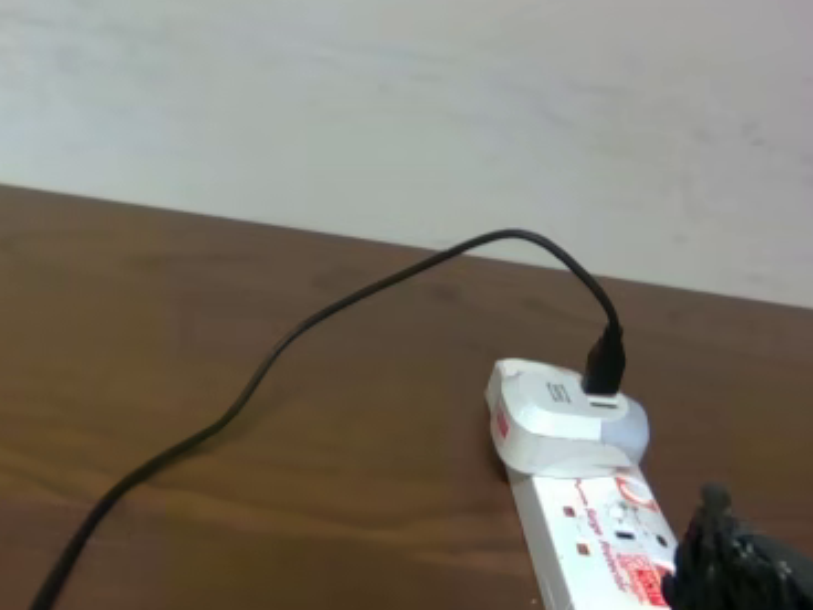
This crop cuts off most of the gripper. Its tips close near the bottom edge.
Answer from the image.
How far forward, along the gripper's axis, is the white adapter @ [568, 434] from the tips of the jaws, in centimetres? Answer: 21
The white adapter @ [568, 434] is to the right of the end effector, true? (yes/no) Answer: Yes.
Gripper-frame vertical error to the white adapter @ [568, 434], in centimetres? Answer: 11 down
